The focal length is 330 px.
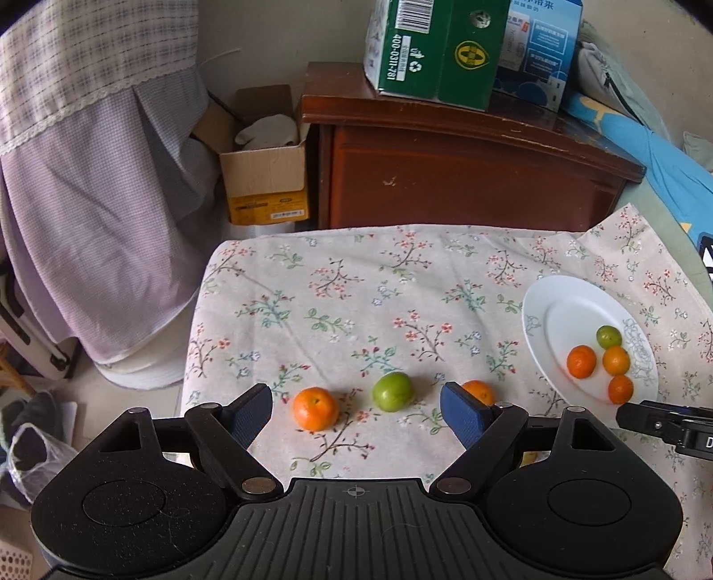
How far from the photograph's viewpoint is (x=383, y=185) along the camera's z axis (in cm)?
35.3

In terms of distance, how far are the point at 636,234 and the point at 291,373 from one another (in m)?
0.505

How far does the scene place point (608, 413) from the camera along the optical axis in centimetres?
23.9

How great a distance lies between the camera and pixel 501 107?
0.337m

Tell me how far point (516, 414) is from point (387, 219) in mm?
327

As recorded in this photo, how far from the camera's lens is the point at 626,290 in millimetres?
375

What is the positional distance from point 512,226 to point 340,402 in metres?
0.339

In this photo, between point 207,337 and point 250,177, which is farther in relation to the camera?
point 250,177

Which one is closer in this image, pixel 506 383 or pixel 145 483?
pixel 145 483

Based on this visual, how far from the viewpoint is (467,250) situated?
378 mm

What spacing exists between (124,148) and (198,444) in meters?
0.396

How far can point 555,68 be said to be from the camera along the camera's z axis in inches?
15.27

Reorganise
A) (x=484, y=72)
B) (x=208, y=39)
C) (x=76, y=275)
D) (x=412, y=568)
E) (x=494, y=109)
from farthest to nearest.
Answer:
(x=208, y=39) → (x=76, y=275) → (x=494, y=109) → (x=484, y=72) → (x=412, y=568)

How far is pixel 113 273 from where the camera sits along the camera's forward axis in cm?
39.1

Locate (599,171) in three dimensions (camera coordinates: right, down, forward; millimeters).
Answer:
(338, -191, 347)

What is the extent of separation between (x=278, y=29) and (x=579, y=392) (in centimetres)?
77.5

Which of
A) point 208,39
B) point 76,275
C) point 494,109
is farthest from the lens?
point 208,39

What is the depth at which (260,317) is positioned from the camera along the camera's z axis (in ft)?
0.979

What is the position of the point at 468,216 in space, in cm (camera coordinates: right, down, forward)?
(14.1, -11.7, 39.8)

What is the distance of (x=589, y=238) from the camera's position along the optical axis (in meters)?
0.427

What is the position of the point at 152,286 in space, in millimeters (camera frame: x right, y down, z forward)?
(-312, -34, 437)

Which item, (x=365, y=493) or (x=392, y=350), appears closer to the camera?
(x=365, y=493)

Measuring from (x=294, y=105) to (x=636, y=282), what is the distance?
2.387 ft
